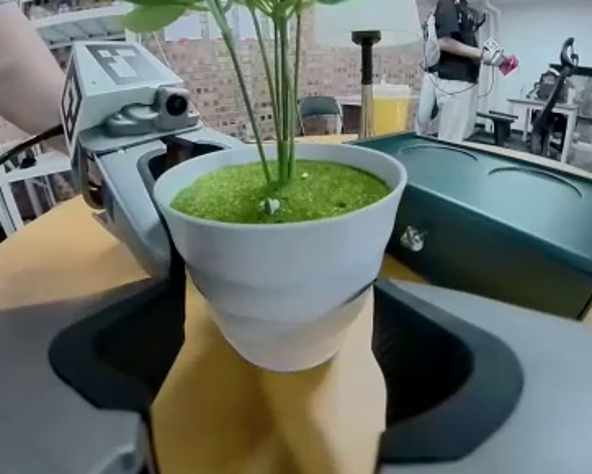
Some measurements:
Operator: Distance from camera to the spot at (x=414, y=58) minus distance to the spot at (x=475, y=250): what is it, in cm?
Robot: 246.2 cm
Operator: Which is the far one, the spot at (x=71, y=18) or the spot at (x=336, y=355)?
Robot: The spot at (x=71, y=18)
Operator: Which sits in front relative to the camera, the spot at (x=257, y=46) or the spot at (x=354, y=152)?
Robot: The spot at (x=354, y=152)
